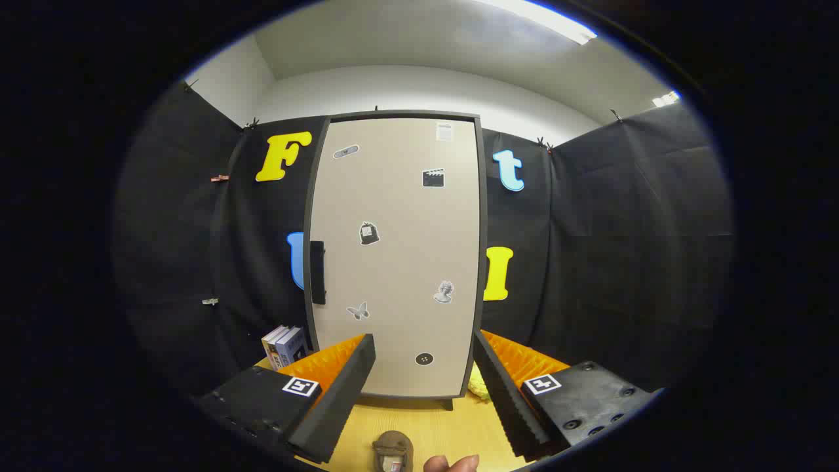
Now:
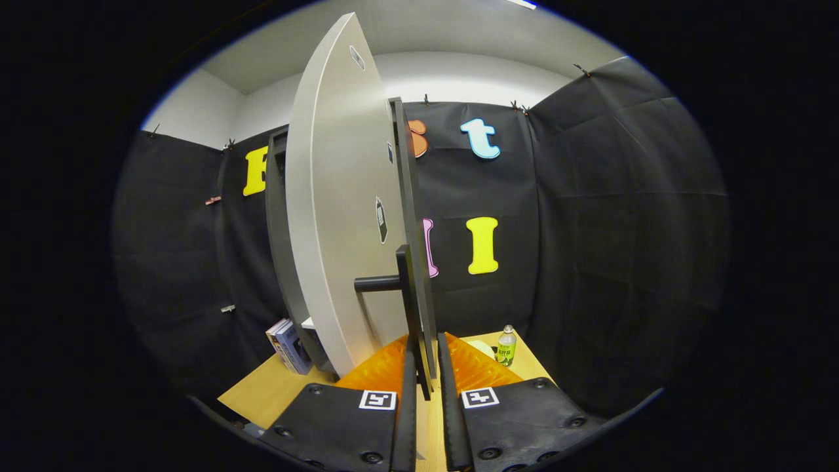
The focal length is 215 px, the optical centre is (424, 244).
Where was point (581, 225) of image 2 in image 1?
[588, 262]
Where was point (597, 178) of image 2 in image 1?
[609, 220]
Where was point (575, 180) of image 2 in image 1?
[588, 220]
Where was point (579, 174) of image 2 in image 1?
[592, 215]
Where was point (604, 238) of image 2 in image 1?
[608, 274]
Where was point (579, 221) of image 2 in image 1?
[587, 257]
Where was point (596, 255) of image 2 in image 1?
[600, 289]
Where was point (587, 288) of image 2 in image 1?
[587, 319]
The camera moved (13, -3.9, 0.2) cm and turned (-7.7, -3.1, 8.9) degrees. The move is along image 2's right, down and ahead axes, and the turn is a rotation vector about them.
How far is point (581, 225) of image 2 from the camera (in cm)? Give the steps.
Match in image 1: (588, 262)
Lens distortion: too large to triangulate
Estimated depth ≈ 73.0 cm
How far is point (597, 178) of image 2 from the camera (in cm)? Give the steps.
Match in image 1: (609, 220)
Lens distortion: too large to triangulate
Estimated depth ≈ 60.1 cm
